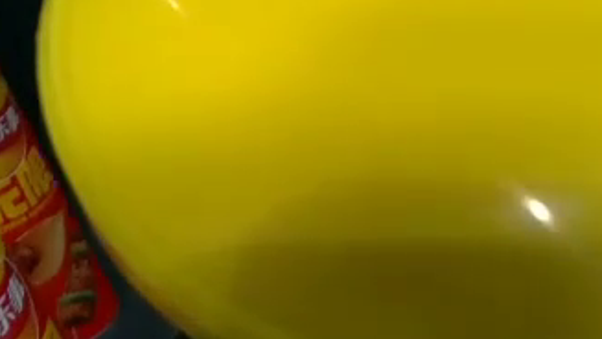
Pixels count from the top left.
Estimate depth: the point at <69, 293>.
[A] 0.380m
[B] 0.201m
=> A
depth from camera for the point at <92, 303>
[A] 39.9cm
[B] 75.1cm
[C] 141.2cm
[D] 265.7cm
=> A
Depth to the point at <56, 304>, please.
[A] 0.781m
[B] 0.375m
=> B
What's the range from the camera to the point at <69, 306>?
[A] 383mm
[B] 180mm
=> A
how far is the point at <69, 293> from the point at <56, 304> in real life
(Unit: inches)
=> 0.4in
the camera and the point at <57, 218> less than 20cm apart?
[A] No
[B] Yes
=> A
